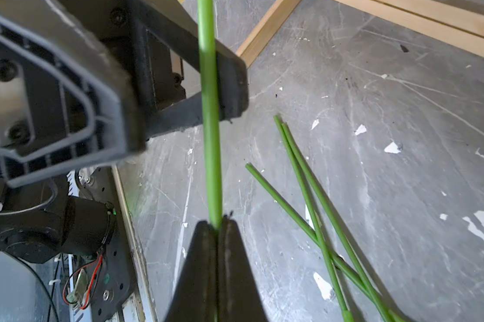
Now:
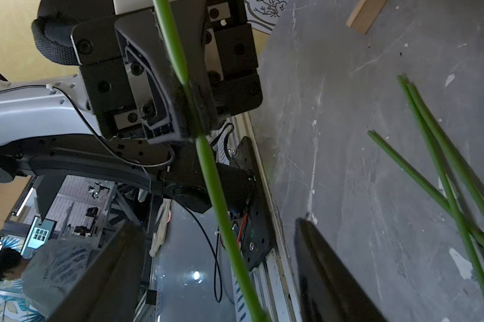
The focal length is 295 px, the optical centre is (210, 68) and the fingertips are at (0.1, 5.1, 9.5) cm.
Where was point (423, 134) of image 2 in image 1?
[294, 169]
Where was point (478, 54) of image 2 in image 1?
[336, 106]
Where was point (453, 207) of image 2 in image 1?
[318, 235]
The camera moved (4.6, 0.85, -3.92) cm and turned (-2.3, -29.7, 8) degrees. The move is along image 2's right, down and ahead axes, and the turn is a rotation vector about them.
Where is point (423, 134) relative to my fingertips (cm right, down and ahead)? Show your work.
Same point in image 1: (294, 169)
Lens distortion: small
Without the rotation = (294, 169) rotated by (2.3, 29.7, -8) degrees = (528, 161)
Shift in x = 528 - 423 = 105 px
Pixels from centre = 528 - 210 = 318 px
Depth = (focal length * move right - pixels from centre * move ahead) / shift = (295 * 4.6 - 318 * (-3.92)) / 105 = (1357 - (-1246.56)) / 105 = 2603.56 / 105 = 24.8 cm
Right of the camera ≈ 17.9 cm
Down from the camera ≈ 5.2 cm
Offset = (right, down, depth) - fingertips = (17.9, 5.2, 24.8) - (0.1, 5.1, 9.5) = (17.8, 0.1, 15.3) cm
Between the fingers? no
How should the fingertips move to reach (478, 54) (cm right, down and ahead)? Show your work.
Same point in image 1: (336, 106)
Lens distortion: small
Without the rotation = (336, 106) rotated by (2.3, 29.7, -8) degrees = (604, 69)
Shift in x = 604 - 478 = 126 px
Pixels from centre = 604 - 210 = 394 px
Depth = (focal length * move right - pixels from centre * move ahead) / shift = (295 * 4.6 - 394 * (-3.92)) / 126 = (1357 - (-1544.48)) / 126 = 2901.48 / 126 = 23.0 cm
Right of the camera = (x - centre x) * depth / focal length = (478 - 210) * 23.0 / 295 = 20.9 cm
Down from the camera = (y - centre y) * depth / focal length = (54 - 68) * 23.0 / 295 = -1.1 cm
Offset = (right, down, depth) - fingertips = (20.9, -1.1, 23.0) - (0.1, 5.1, 9.5) = (20.8, -6.2, 13.5) cm
Between the fingers? no
